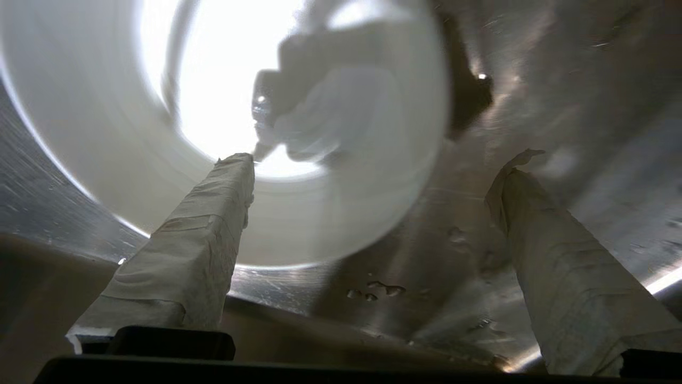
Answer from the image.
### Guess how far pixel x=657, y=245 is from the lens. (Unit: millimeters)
Roughly 175 mm.

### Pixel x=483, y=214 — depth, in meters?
Close to 0.171 m.

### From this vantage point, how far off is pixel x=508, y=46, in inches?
Maybe 5.0 in.

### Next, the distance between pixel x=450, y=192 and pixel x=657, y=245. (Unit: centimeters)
Somewhere around 11.4 cm.

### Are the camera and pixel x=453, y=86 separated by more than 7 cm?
yes

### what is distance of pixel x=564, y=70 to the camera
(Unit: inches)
Looks like 5.1 in.

